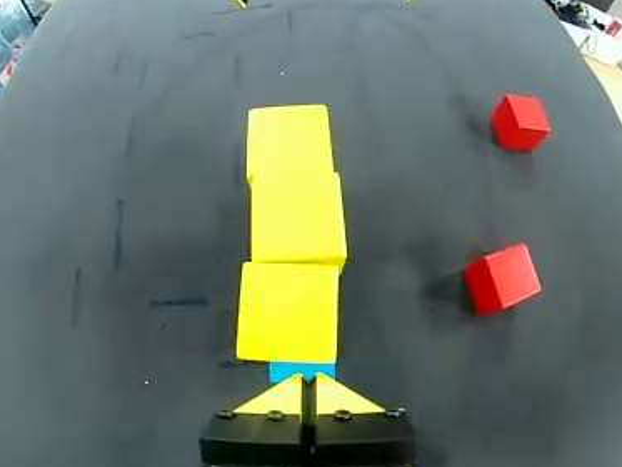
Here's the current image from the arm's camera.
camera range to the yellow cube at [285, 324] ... 103 mm
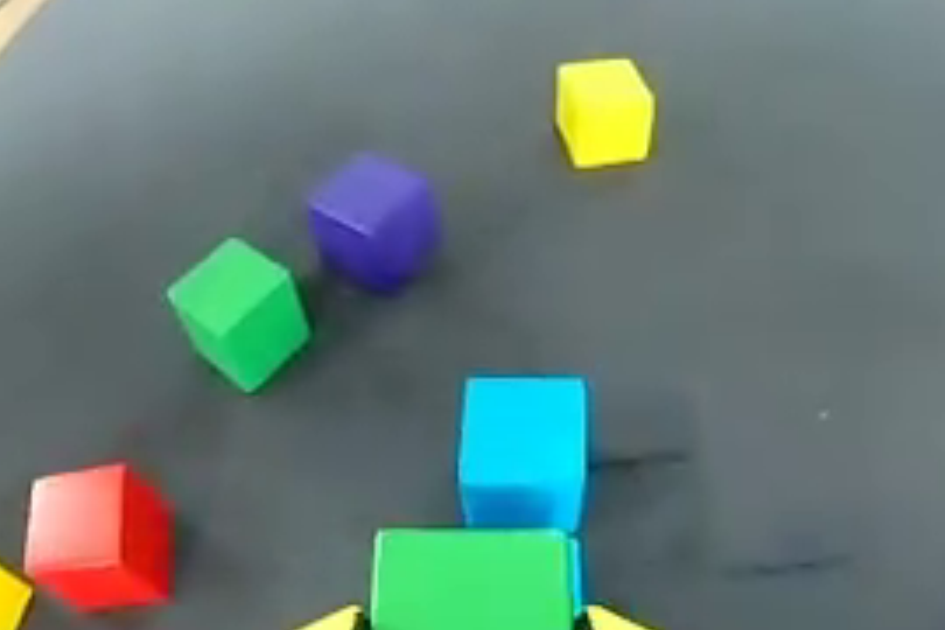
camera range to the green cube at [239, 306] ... 208 mm
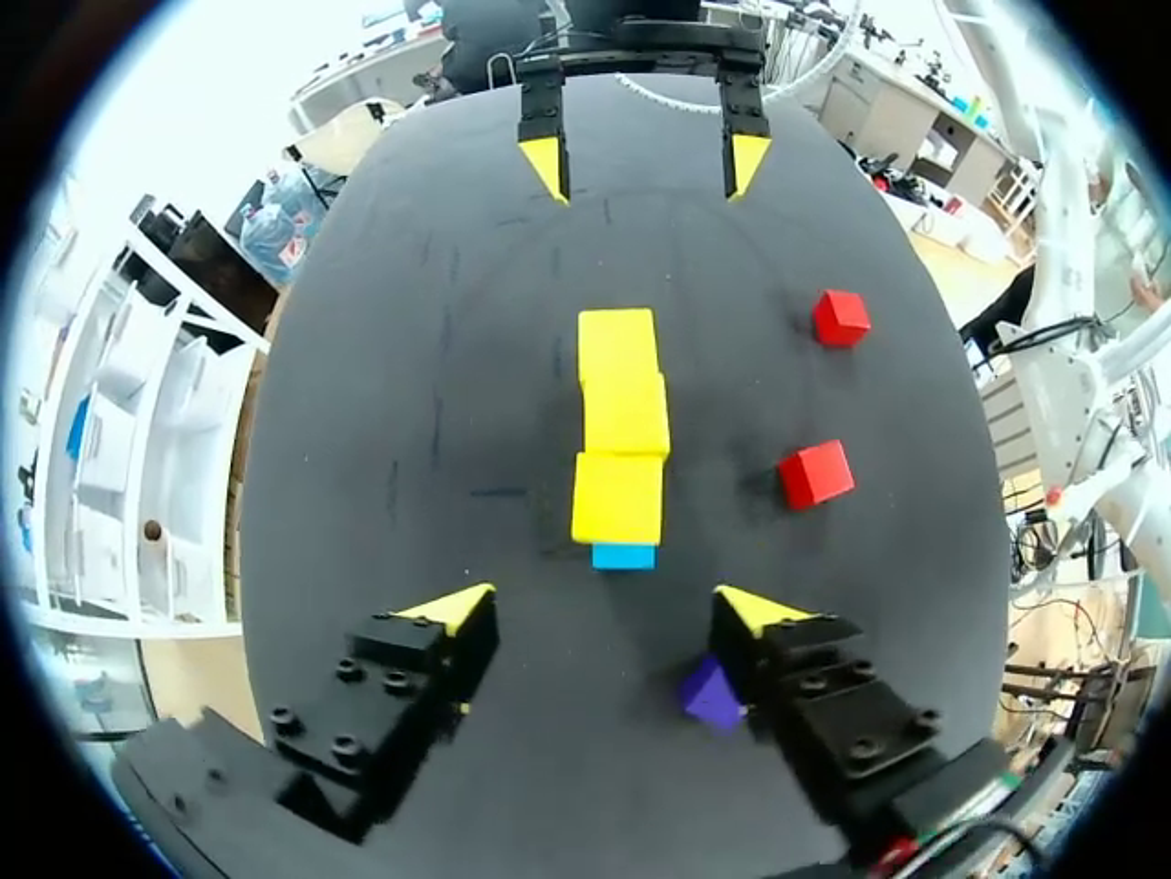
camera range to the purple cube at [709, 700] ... 159 mm
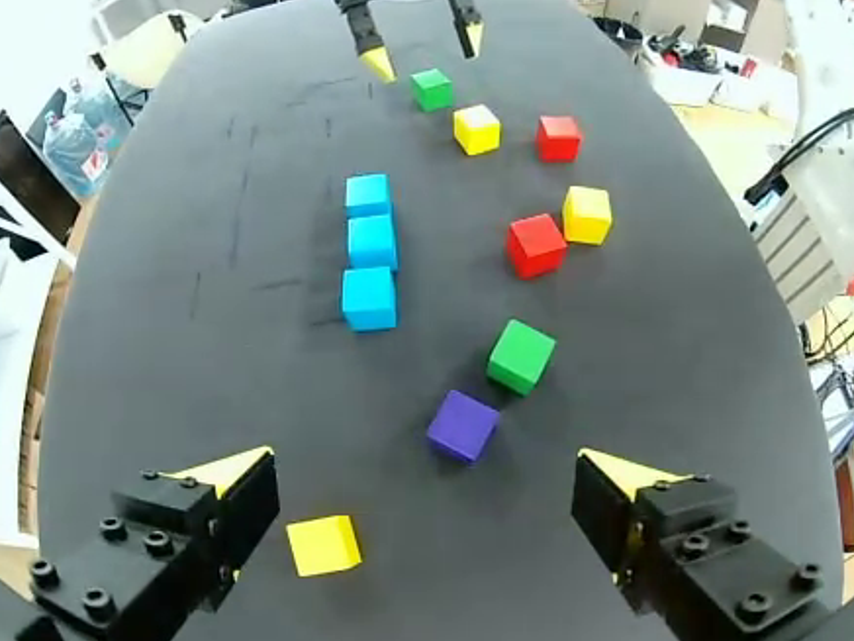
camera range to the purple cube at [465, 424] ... 214 mm
